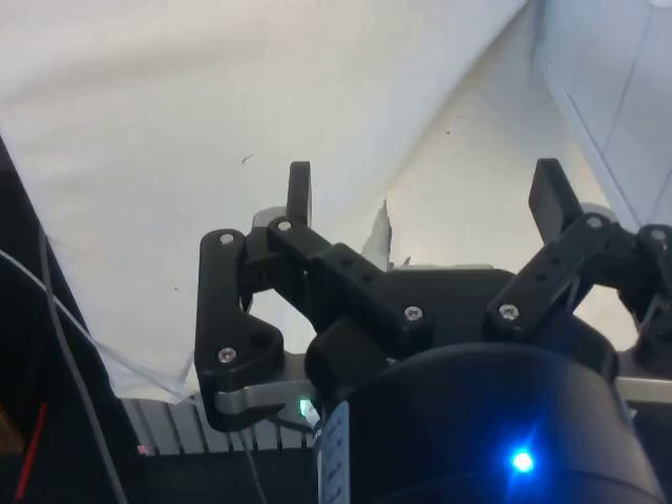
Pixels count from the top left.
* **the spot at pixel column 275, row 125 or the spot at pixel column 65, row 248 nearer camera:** The spot at pixel column 275, row 125.
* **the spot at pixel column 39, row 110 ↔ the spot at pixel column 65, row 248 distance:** 17.9cm.
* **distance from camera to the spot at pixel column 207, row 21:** 53.6cm.
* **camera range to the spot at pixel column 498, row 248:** 74.2cm.
